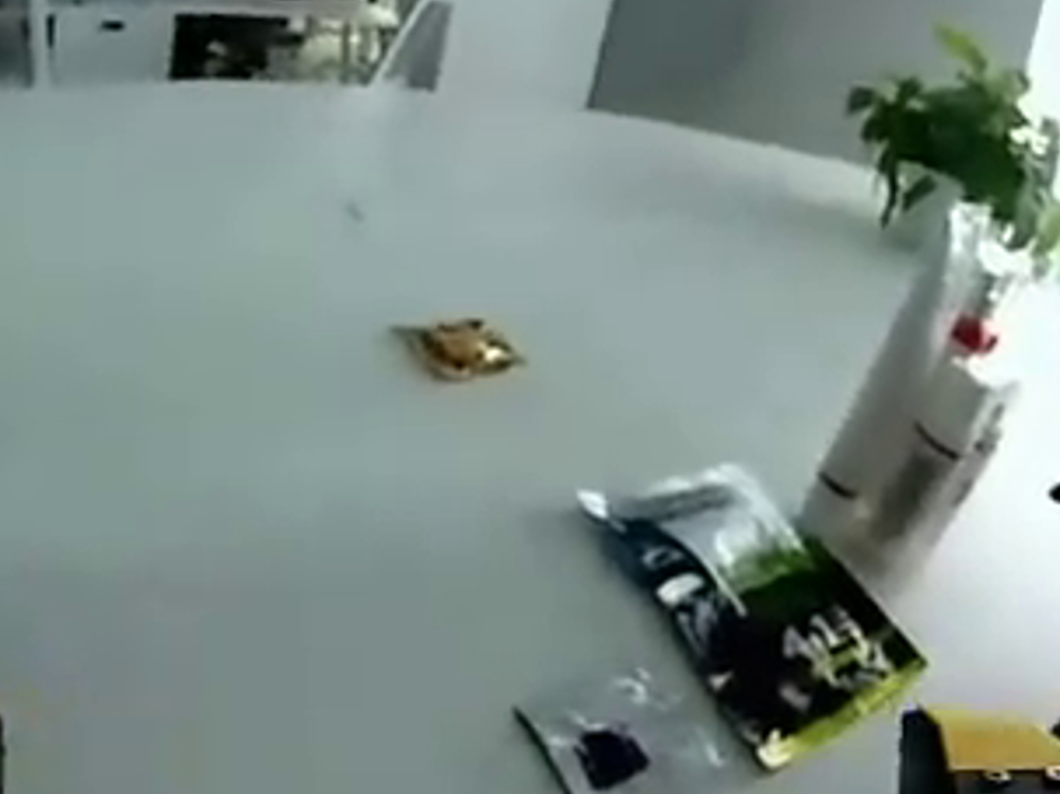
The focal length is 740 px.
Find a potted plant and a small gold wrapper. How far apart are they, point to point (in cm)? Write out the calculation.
Potted plant: at (963, 134), depth ≈ 82.9 cm
Small gold wrapper: at (456, 351), depth ≈ 45.3 cm
Gap in the image plane ≈ 80.4 cm
Depth gap = 82.9 - 45.3 = 37.6 cm
Total distance = √(gap in the image plane² + depth gap²) = √(80.4² + 37.6²) = 88.8 cm
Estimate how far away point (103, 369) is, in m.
0.380
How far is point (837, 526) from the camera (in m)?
0.342
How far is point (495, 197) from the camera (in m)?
0.733
